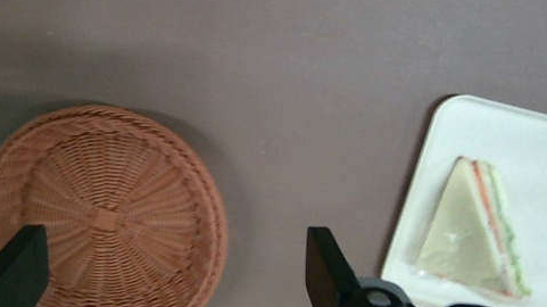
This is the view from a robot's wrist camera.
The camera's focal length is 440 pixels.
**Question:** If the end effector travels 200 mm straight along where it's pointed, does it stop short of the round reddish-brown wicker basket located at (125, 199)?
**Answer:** yes

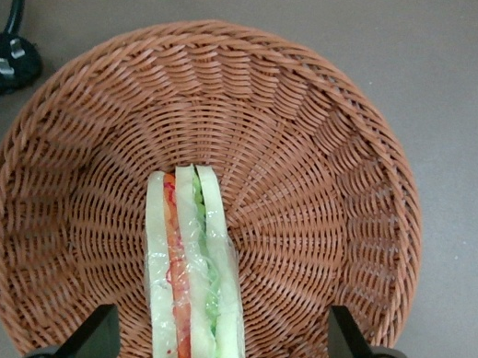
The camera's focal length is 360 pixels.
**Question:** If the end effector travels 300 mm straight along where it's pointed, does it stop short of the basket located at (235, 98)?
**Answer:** no

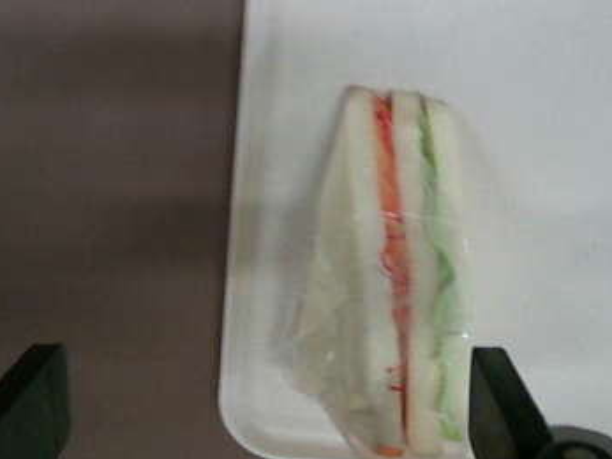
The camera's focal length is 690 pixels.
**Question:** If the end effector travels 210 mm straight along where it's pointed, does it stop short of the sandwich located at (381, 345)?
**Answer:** no

